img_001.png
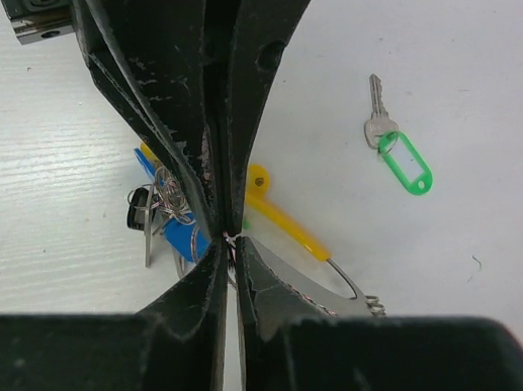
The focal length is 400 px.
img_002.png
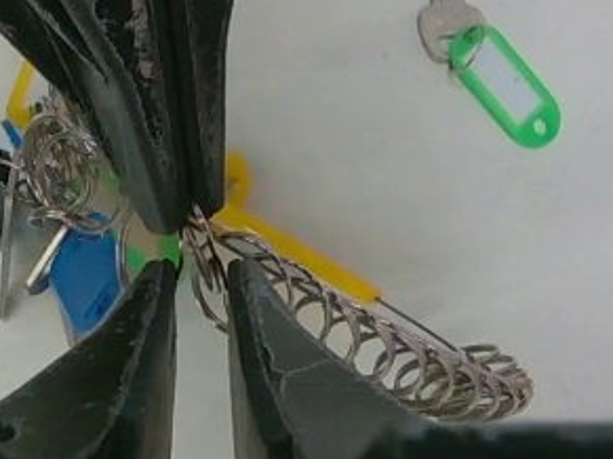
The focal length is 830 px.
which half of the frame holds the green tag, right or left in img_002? Right
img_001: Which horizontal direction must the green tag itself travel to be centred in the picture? Left
